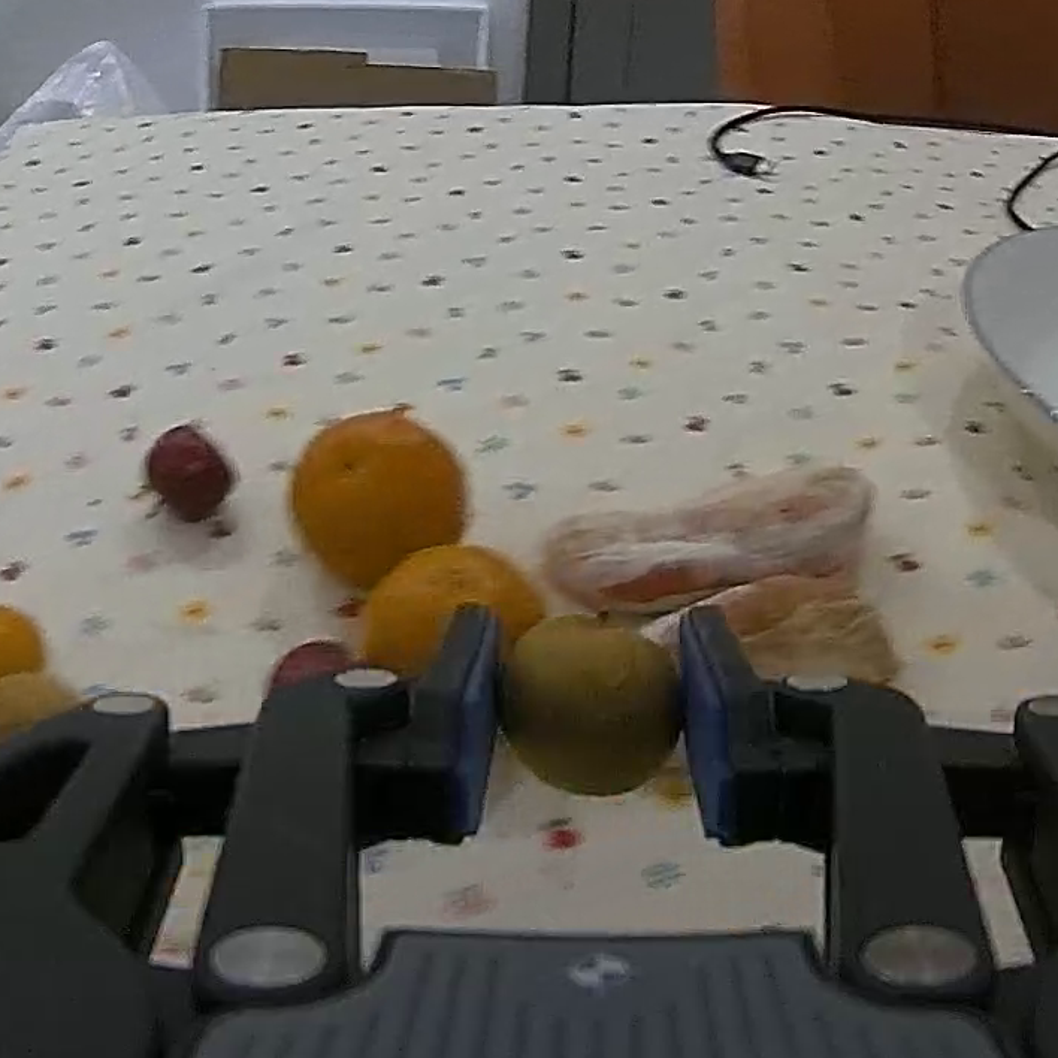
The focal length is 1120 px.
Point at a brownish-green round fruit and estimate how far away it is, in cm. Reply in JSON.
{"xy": [591, 703], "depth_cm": 12.8}
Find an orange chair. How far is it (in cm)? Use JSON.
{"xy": [954, 0], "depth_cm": 78.4}
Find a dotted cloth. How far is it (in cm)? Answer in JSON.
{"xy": [386, 254], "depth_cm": 42.1}
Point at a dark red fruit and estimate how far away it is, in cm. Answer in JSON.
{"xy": [192, 474], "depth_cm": 26.7}
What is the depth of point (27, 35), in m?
1.62
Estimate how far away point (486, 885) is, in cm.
19.0
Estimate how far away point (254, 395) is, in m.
0.33
